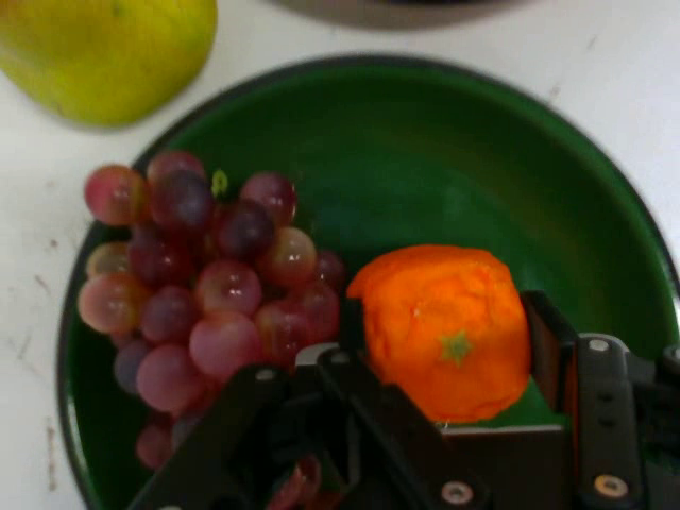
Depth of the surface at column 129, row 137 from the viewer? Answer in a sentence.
The surface at column 129, row 137 has a depth from the camera of 25.1 cm.
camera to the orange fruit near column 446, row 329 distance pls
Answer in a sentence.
Measured from the camera, the orange fruit near column 446, row 329 is 17.6 cm away.
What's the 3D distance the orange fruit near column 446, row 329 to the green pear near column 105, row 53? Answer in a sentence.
As the crow flies, the orange fruit near column 446, row 329 to the green pear near column 105, row 53 is 14.1 cm.
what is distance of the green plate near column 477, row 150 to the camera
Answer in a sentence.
The range from the camera to the green plate near column 477, row 150 is 23.4 cm.
